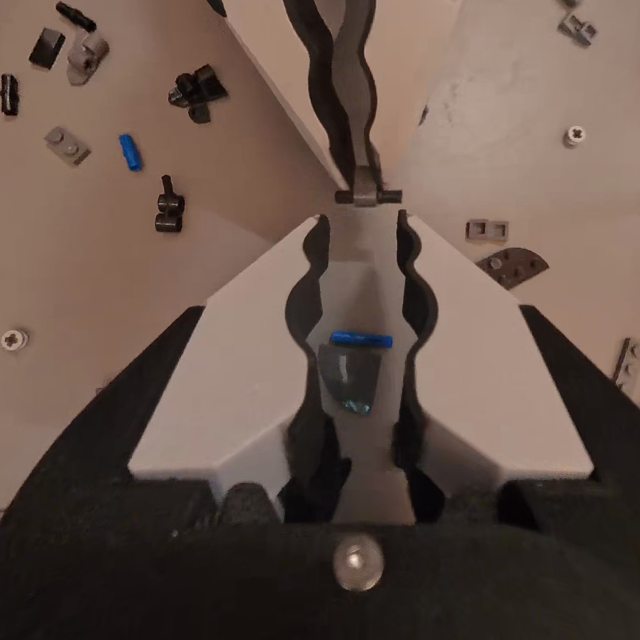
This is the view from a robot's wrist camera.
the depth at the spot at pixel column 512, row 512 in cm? 6.6
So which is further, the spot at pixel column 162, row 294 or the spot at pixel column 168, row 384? spot at pixel column 162, row 294
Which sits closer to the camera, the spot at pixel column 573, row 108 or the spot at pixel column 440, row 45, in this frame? spot at pixel column 440, row 45
